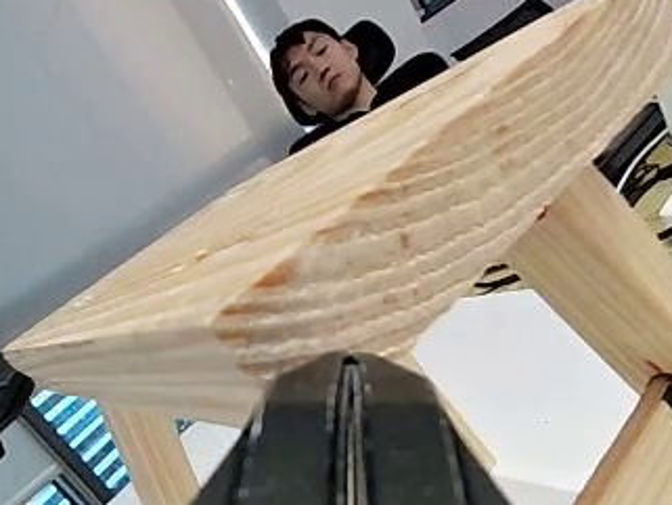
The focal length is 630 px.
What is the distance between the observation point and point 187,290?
132mm

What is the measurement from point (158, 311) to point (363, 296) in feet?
0.154

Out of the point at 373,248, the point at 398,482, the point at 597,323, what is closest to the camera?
the point at 398,482

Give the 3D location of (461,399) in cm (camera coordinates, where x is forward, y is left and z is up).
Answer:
(47.5, -9.6, -11.2)

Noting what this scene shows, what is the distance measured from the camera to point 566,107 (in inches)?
5.61

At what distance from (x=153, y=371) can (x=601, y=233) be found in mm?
115

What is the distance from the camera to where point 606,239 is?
0.165 m

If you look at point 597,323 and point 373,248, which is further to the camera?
point 597,323

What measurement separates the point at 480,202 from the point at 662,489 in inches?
4.15

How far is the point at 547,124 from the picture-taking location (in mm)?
138

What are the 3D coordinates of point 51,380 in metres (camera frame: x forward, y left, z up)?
(0.225, 0.101, -0.046)

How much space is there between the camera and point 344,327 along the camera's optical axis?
106 millimetres

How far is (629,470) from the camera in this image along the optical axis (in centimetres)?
16.4

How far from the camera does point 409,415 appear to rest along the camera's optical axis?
0.076 meters

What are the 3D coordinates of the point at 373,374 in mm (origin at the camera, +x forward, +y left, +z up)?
(88, -5, -17)

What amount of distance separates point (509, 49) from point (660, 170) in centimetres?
52.0

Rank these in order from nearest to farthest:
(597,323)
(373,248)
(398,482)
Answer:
(398,482) < (373,248) < (597,323)

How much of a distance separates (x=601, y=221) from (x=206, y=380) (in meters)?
0.108

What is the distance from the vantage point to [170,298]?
13.6 cm

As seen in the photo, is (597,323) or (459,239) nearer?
(459,239)

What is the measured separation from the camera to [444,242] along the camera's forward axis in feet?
0.391

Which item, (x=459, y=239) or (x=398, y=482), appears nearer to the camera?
(x=398, y=482)
